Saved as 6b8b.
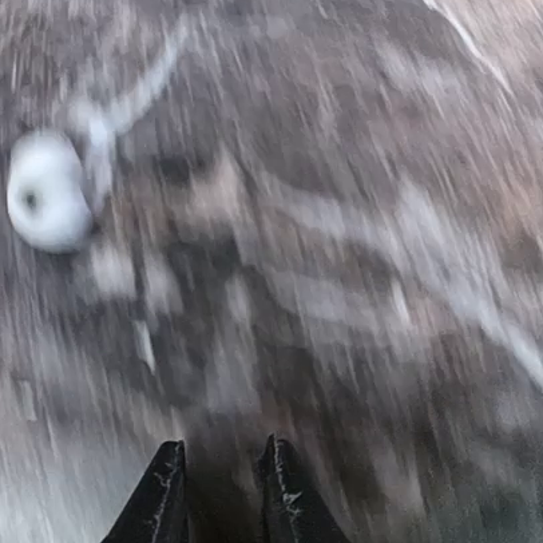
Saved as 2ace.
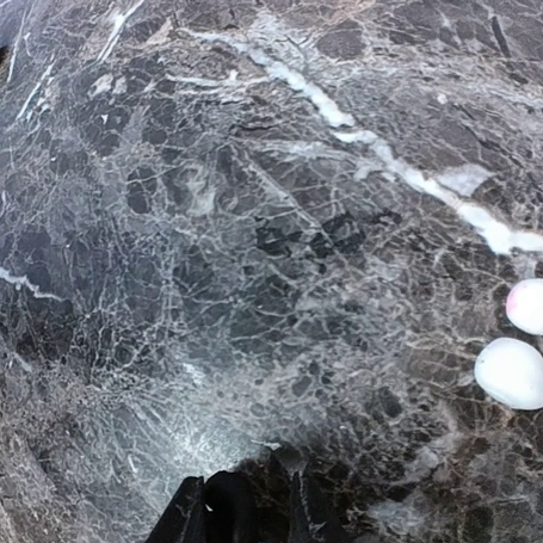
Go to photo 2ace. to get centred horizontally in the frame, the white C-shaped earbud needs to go left.
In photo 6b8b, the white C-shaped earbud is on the left.
